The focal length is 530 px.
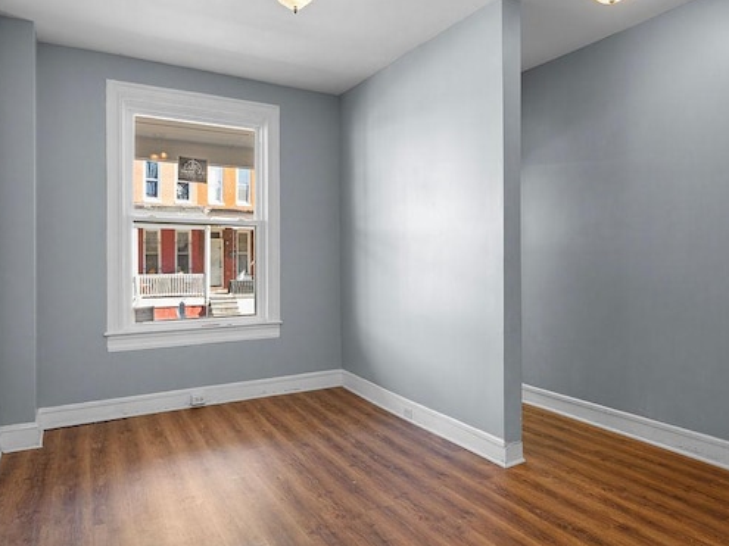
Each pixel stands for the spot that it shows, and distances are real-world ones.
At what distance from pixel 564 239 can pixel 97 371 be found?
383 cm

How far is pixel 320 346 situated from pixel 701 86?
3.73 metres

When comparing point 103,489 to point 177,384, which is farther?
point 177,384

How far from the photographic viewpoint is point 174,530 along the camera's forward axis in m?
2.55

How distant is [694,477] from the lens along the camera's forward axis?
2950mm

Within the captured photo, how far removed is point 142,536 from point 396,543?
118cm

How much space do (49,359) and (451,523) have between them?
10.6ft

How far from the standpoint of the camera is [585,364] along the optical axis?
13.0ft

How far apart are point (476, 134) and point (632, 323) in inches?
67.0

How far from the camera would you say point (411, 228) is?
417cm

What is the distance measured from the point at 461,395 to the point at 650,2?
2.80 metres

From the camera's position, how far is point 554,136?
13.9 feet

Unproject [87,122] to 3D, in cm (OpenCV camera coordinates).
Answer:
(-214, -116, 423)

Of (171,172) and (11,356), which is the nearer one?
(11,356)

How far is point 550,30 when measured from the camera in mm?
3723

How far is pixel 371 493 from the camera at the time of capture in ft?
9.51

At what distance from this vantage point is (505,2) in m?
3.23

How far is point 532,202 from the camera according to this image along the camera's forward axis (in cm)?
446

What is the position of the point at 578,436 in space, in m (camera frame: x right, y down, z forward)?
(1.51, 1.15, 3.67)

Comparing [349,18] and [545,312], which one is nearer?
[349,18]

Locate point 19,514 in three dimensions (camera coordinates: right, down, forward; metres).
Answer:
(-1.72, 1.21, 2.74)

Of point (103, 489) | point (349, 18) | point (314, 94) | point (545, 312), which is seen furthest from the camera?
point (314, 94)

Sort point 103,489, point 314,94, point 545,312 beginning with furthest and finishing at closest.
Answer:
point 314,94, point 545,312, point 103,489
